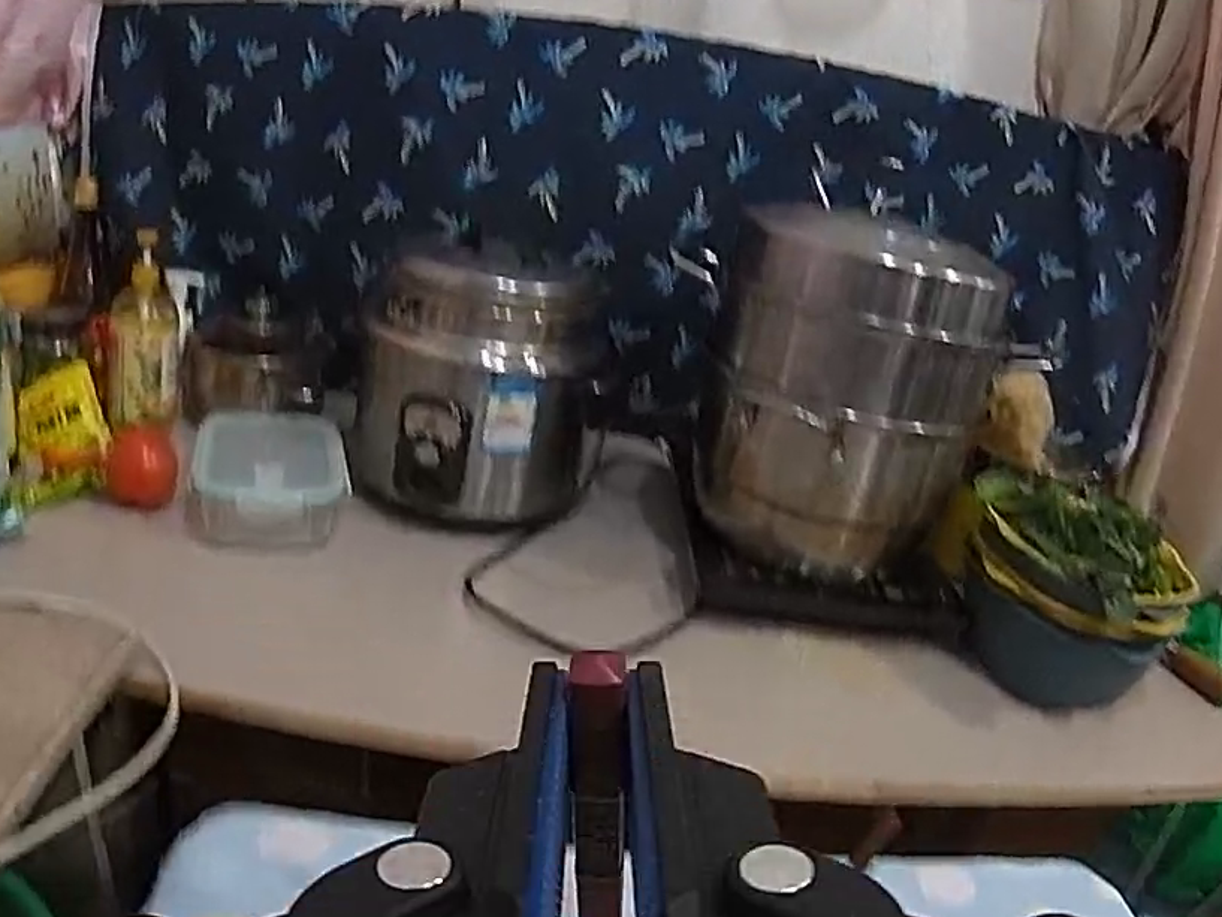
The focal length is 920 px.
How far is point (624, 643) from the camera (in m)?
0.772
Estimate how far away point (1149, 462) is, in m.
1.045
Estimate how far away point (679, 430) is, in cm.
123.2
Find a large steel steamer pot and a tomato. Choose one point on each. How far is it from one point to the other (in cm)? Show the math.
Large steel steamer pot: at (856, 358), depth ≈ 76.0 cm
Tomato: at (141, 471), depth ≈ 81.5 cm
Offset in the image plane ≈ 67.0 cm
Depth offset = 81.5 − 76.0 = 5.5 cm
Distance = √(offset in the image plane² + depth offset²) = √(67.0² + 5.5²) = 67.2 cm
